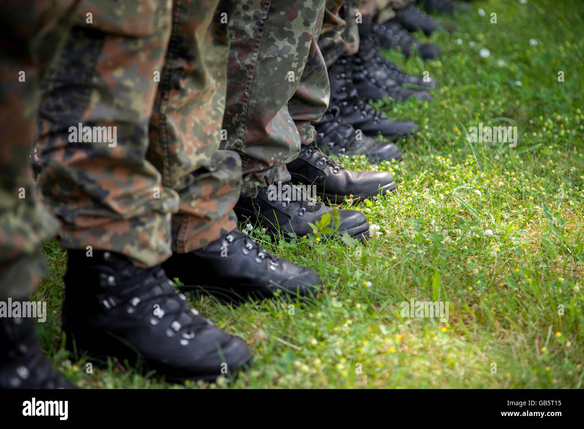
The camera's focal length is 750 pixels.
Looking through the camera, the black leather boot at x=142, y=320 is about 112.5 centimetres away.
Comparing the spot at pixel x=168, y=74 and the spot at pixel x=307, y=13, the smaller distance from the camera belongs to the spot at pixel x=168, y=74.
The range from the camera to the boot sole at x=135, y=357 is 114.9 centimetres.
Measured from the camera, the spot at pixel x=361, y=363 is 116.5 centimetres away.
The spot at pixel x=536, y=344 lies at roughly 123.3 centimetres from the camera.
